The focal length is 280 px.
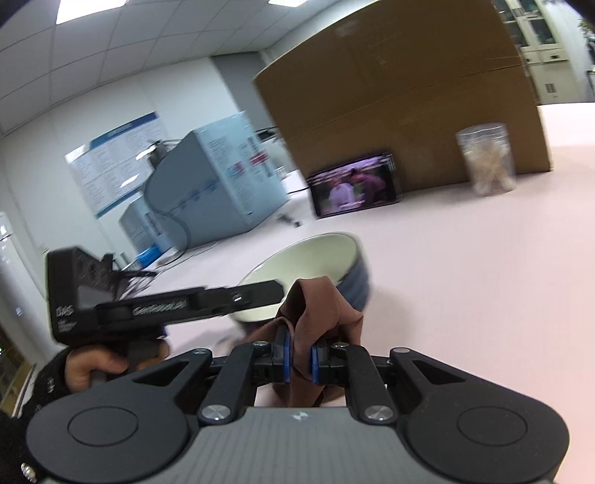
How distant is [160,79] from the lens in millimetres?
2576

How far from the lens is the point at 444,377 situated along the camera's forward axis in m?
0.070

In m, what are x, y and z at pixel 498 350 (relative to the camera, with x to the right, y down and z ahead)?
(0.117, 0.050, 0.126)

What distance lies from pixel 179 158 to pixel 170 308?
22.43 inches

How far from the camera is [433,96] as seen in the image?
0.282m

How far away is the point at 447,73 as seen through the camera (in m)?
0.251

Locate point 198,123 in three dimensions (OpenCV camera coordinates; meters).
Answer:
(-1.239, -1.756, 2.978)

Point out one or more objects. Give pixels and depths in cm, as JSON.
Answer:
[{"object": "bunched brown cloth", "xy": [319, 302], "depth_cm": 11.5}]

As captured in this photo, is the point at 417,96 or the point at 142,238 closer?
the point at 417,96

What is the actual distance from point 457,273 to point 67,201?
2989 mm

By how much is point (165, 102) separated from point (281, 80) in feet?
10.526

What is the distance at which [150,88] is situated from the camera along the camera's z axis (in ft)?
8.198

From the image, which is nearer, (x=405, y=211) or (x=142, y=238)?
(x=405, y=211)

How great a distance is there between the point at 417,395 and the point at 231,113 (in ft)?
13.056

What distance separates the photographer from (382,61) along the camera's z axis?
28.9cm

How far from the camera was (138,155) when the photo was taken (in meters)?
2.469

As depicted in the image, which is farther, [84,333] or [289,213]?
[289,213]

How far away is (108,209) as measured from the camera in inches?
88.67
